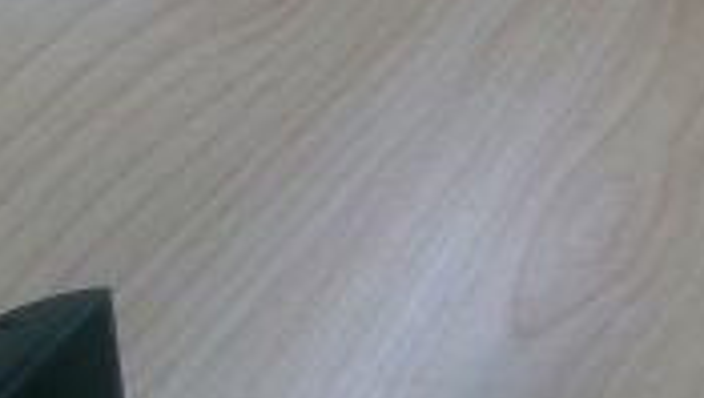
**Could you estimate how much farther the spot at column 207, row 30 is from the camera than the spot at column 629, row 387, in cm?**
5.5cm

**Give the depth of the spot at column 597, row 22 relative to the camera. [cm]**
20.9cm

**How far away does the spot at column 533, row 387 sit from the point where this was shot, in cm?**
16.2cm

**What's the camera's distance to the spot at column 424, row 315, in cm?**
17.2cm

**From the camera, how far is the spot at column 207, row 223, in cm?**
18.6cm

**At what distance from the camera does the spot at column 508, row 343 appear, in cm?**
16.7cm

